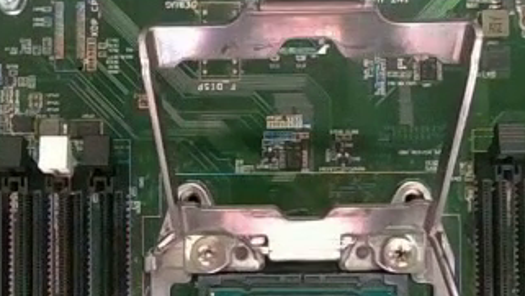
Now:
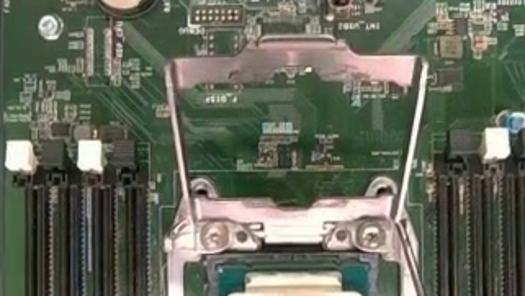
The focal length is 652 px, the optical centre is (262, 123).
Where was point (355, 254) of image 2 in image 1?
[379, 275]
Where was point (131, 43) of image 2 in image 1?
[109, 19]
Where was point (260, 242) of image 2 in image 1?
[264, 260]
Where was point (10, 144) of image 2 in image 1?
out of view
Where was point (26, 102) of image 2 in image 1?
out of view
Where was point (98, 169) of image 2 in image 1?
[65, 171]
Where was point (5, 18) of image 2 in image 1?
out of view
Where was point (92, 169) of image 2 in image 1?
[57, 171]
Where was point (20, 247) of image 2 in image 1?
out of view
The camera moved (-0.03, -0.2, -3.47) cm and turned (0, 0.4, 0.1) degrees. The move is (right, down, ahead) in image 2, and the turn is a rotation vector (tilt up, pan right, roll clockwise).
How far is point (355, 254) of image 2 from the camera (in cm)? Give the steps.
In image 1: (379, 275)
Lens distortion: small
With the camera's turn undone = (379, 275) rotated by (0, -0.4, -0.1) degrees = (375, 275)
Disparity in y = 275 - 254 = 21 px
Pixels from centre = 275 - 123 = 152 px
Depth = (focal length · move down - pixels from centre · move ahead) / disparity = (652 · (-0.2) - 152 · (-3.47)) / 21 = (-130.4 - (-527.44)) / 21 = 397.04 / 21 = 18.9 cm
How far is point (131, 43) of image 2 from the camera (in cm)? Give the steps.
In image 1: (109, 19)
Lens distortion: small
With the camera's turn undone = (109, 19) rotated by (0, -0.4, -0.1) degrees = (104, 19)
Disparity in x = 104 - 131 = -27 px
Pixels from centre = 104 - 262 = -158 px
Depth = (focal length · move right - pixels from centre · move ahead) / disparity = (652 · (-0.03) - (-158) · (-3.47)) / (-27) = (-19.56 - 548.26) / (-27) = -567.82 / (-27) = 21.0 cm
